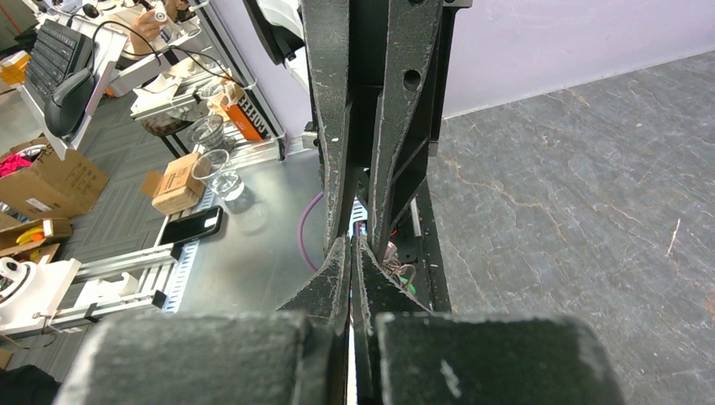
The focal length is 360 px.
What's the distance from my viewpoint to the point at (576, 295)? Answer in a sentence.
From the look of it, the point at (576, 295) is 48.2 centimeters from the camera.
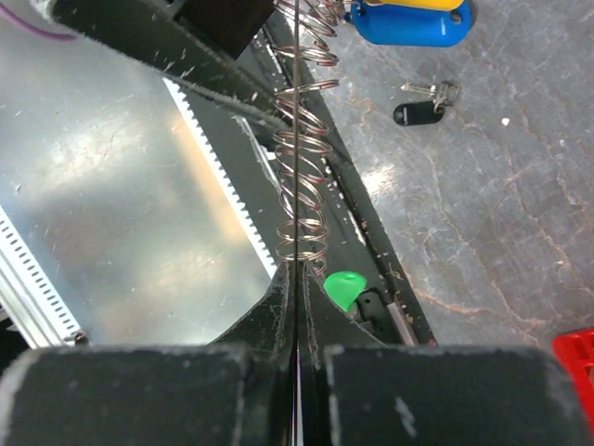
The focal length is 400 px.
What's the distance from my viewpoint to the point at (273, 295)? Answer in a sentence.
From the look of it, the point at (273, 295) is 10.9 centimeters from the camera.
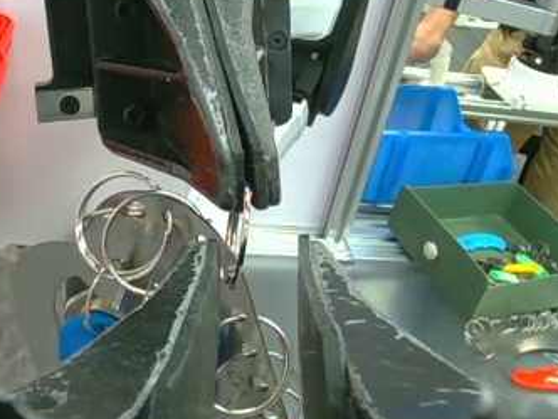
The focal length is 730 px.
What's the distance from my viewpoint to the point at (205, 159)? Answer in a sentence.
From the look of it, the point at (205, 159) is 16.2 centimeters from the camera.
